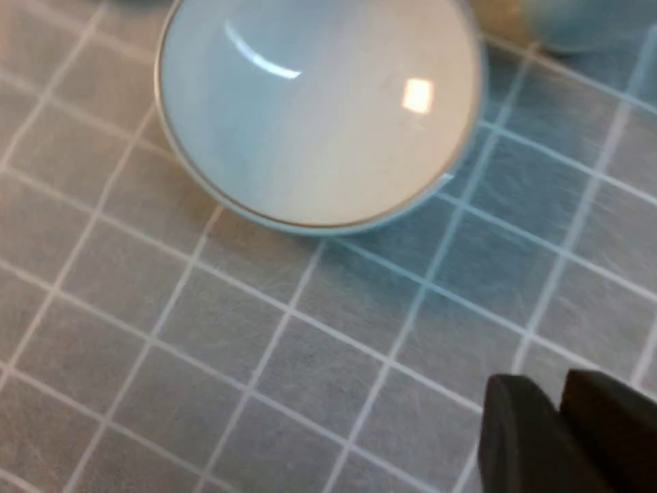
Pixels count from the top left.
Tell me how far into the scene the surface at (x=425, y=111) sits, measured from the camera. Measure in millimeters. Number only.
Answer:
259
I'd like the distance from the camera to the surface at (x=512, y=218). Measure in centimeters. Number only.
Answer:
27.6
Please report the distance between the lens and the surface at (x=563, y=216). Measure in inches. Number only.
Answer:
10.9
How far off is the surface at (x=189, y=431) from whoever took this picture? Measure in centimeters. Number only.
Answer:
25.9
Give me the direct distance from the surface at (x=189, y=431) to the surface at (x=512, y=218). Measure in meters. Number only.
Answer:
0.167
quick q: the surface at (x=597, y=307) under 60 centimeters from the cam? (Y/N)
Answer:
Y
